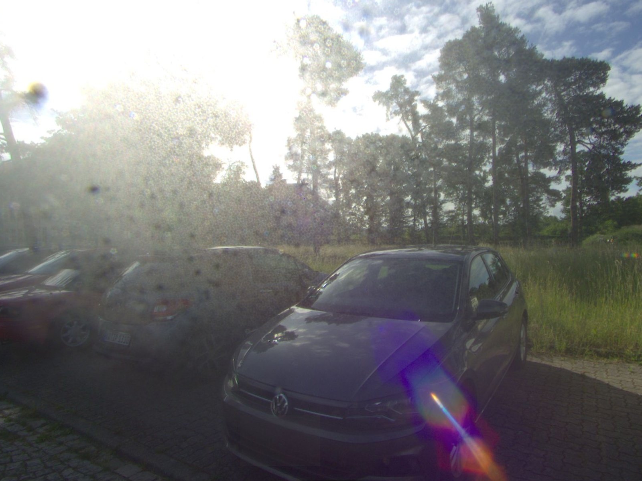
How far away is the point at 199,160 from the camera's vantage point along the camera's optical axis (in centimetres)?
1829

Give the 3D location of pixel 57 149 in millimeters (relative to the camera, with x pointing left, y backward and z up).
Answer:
(9954, -15414, 3304)

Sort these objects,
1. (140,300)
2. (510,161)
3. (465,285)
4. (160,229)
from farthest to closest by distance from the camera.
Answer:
(510,161) > (160,229) > (140,300) > (465,285)

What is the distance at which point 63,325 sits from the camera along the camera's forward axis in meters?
5.64

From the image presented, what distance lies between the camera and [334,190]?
2335 inches

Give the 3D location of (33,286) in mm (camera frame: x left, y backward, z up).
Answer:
(4419, -6263, -684)

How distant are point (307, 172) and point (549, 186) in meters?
32.7

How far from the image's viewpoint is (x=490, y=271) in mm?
3776

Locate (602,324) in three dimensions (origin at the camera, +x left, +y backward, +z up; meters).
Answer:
(-3.98, -5.39, -1.15)

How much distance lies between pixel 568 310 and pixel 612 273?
8.91 feet

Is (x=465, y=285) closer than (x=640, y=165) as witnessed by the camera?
Yes

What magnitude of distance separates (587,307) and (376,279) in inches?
177

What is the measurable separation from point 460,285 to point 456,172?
2133 inches

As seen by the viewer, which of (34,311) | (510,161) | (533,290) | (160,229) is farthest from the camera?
(510,161)

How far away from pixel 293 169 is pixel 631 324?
6042 centimetres

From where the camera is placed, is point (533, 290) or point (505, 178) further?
point (505, 178)

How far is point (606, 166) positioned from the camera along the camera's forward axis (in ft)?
126

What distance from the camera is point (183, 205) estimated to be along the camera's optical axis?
1922cm

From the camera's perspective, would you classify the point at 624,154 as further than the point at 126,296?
Yes

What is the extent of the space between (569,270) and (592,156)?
124ft

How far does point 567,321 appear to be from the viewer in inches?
222

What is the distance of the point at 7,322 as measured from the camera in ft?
17.6

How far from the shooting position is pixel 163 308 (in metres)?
4.28
